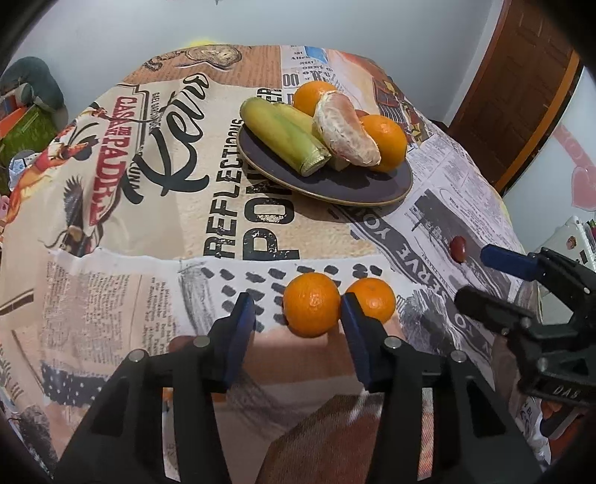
farther target (the spot at (222, 304), the spot at (291, 396)): spot at (222, 304)
the spot at (141, 286) distance from lens (centimeters): 13
measured depth of the spot at (181, 301) (centimeters): 14
the spot at (137, 221) vs the spot at (119, 120) nearer: spot at (137, 221)
